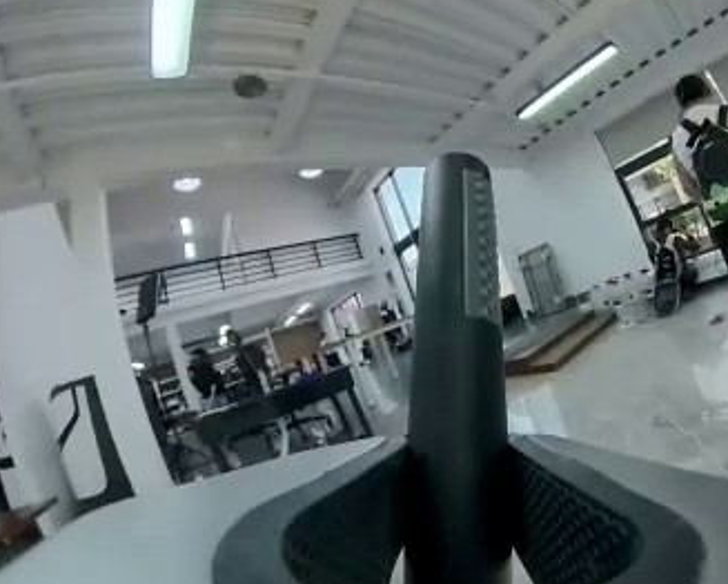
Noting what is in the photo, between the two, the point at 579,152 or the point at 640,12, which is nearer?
the point at 640,12

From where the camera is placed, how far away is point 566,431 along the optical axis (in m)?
1.753

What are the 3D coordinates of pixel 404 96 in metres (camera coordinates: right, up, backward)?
(0.302, 1.822, -2.859)

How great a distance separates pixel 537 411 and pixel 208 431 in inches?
88.37

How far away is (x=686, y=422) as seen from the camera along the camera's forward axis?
1.118 m

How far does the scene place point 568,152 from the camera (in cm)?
409.5

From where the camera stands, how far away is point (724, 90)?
6.840 ft

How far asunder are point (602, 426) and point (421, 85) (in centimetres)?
307.8

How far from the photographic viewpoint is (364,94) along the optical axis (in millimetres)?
2707

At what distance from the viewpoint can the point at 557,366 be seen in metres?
2.987

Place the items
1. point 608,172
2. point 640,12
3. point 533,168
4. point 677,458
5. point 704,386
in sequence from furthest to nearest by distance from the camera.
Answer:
point 533,168
point 608,172
point 640,12
point 704,386
point 677,458

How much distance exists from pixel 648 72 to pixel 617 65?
58.8 cm

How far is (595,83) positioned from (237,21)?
4.004 m

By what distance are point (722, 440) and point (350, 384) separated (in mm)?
2158

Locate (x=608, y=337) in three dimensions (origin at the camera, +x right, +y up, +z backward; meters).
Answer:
(2.737, -0.572, -3.144)

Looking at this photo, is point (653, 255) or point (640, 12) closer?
point (640, 12)

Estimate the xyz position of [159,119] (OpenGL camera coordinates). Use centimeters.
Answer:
(-159.0, 123.1, -229.0)

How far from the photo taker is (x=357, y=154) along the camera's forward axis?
10.886ft

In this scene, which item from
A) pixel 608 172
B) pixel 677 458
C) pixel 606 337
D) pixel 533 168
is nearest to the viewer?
pixel 677 458

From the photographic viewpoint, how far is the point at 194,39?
1.723 metres

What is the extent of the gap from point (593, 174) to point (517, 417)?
3.753 metres

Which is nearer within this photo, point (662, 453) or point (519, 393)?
point (662, 453)

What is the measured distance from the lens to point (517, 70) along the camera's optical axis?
2.590 metres
